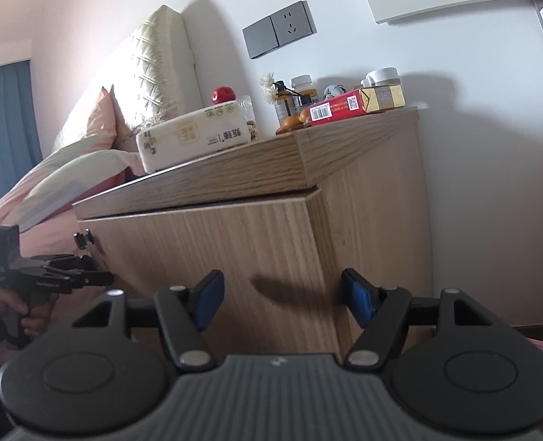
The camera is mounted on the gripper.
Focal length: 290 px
What's the z-distance of the tissue pack at (194, 137) from the camera?
0.323 m
What's the z-distance of point (500, 66) from the camera?
0.332 m
What's the z-distance of the red box at (338, 110) from the camera?
0.237 m
What's the z-distance of point (460, 175) from the camera?
0.461 m
What's the z-distance of point (338, 275) from the camera?
0.126 m
